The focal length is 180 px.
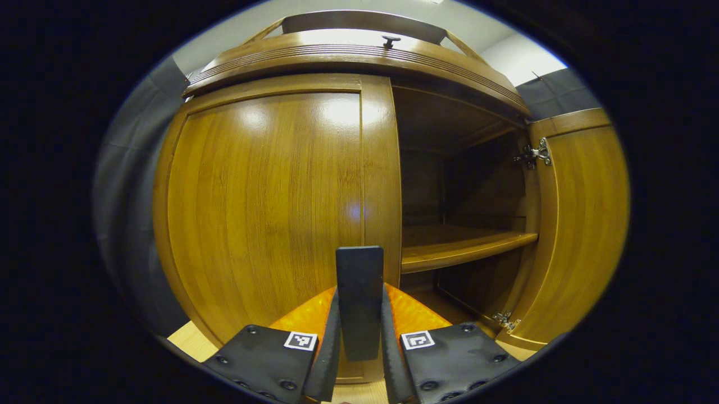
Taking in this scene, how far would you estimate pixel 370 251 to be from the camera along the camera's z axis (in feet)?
0.386

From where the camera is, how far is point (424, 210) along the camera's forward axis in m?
0.547

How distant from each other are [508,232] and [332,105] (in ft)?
1.262

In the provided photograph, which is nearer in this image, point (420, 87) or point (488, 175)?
point (420, 87)

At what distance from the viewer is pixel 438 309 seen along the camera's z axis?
416 millimetres

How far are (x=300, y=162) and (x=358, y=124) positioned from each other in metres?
0.070

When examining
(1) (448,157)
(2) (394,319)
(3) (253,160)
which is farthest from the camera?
(1) (448,157)

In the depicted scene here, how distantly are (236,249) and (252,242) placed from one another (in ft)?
0.075

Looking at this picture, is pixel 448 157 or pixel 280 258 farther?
pixel 448 157

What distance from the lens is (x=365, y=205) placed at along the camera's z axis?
159 millimetres

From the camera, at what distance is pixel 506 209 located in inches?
11.13

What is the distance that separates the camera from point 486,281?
0.319 meters

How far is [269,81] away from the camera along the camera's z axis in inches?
5.72

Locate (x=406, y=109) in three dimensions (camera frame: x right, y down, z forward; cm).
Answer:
(7.3, -16.5, 23.2)

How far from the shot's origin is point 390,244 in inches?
6.22

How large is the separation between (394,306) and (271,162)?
0.171 metres

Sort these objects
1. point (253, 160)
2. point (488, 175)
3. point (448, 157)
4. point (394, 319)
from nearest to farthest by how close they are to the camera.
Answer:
point (394, 319) < point (253, 160) < point (488, 175) < point (448, 157)

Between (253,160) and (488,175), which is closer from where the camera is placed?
(253,160)

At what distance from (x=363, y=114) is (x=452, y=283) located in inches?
22.94

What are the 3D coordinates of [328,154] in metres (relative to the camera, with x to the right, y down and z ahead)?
(-0.028, -0.052, 0.158)

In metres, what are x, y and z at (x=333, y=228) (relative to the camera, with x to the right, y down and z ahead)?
(-0.022, 0.024, 0.157)

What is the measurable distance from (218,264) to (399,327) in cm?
19.0

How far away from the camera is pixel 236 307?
142 mm
